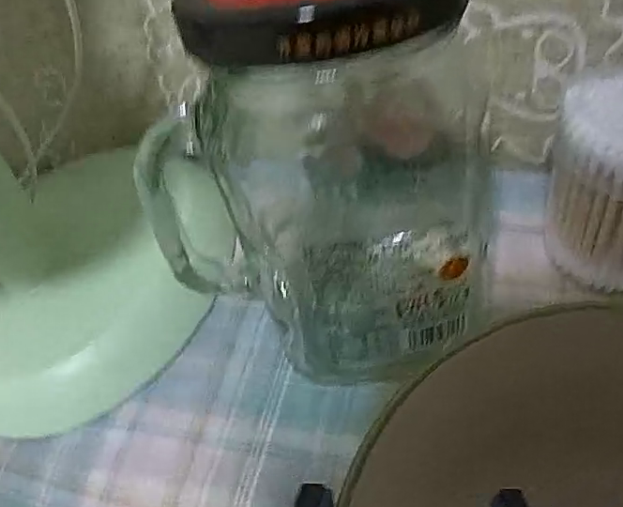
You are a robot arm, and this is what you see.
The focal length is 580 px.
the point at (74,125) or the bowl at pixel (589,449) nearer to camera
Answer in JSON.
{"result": "bowl at pixel (589,449)"}

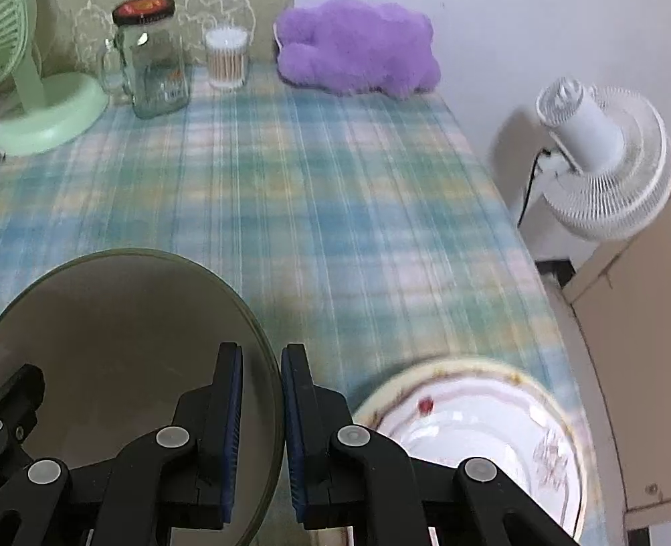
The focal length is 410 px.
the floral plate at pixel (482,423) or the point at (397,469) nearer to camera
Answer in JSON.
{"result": "point at (397,469)"}

